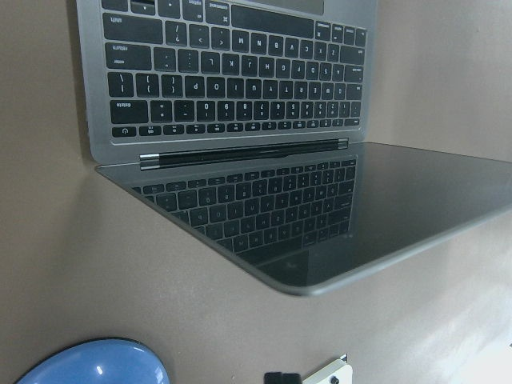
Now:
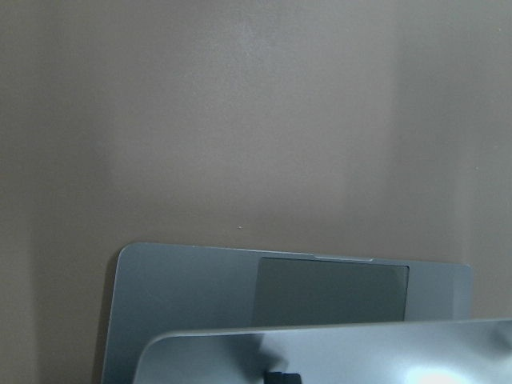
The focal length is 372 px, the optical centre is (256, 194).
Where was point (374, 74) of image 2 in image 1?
out of view
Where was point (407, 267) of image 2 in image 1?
out of view
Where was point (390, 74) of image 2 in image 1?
out of view
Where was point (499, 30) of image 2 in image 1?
out of view
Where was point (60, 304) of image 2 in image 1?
out of view
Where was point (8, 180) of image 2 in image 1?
out of view
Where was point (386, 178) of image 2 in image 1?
out of view
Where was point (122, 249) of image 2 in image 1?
out of view
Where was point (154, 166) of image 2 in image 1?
out of view
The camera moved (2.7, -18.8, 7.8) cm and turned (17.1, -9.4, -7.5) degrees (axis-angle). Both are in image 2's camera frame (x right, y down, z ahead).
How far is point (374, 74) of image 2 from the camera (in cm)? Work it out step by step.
In image 1: out of view, so can't triangulate
Depth ≈ 28.9 cm
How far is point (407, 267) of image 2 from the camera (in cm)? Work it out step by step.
In image 1: out of view, so can't triangulate
Depth ≈ 29.9 cm
